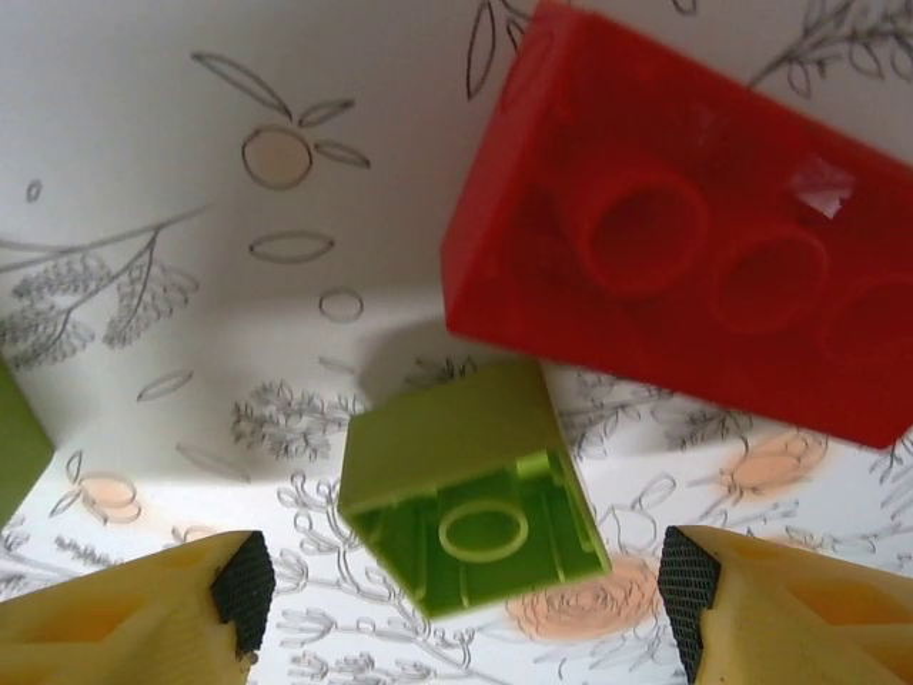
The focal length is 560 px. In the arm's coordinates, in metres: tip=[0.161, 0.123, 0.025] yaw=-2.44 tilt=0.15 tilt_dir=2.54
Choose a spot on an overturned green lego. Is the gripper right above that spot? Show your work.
Overturned green lego: at (471, 507)
Spot straight below the gripper: (467, 554)
Error right in the image ≈ 0.001 m
Error up in the image ≈ 0.016 m
Image right, in the arm's axes = (cos(yaw), sin(yaw)) = (cos(-2.44), sin(-2.44)) = (-0.764, -0.645)
Image up, in the arm's axes = (-sin(yaw), cos(yaw)) = (0.645, -0.764)
Move = error right × image right + error up × image up = 0.001 × (-0.764, -0.645) + 0.016 × (0.645, -0.764) = (0.010, -0.013) m
Target = tip + move = (0.161, 0.123) + (0.010, -0.013) = (0.171, 0.110) m
Distance to move = √(0.010² + (-0.013)²) = 0.016 m
Lined up (within 0.02 m)? 0.016 < 0.02, so yes
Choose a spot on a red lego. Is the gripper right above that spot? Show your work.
Red lego: at (686, 244)
Spot straight below the gripper: (467, 554)
Error right in the image ≈ 0.022 m
Error up in the image ≈ 0.057 m
Image right, in the arm's axes = (cos(yaw), sin(yaw)) = (cos(-2.44), sin(-2.44)) = (-0.764, -0.645)
Image up, in the arm's axes = (-sin(yaw), cos(yaw)) = (0.645, -0.764)
Move = error right × image right + error up × image up = 0.022 × (-0.764, -0.645) + 0.057 × (0.645, -0.764) = (0.020, -0.058) m
Target = tip + move = (0.161, 0.123) + (0.020, -0.058) = (0.181, 0.065) m
Distance to move = √(0.020² + (-0.058)²) = 0.061 m
Lined up (within 0.02 m)? 0.061 ≥ 0.02, so no
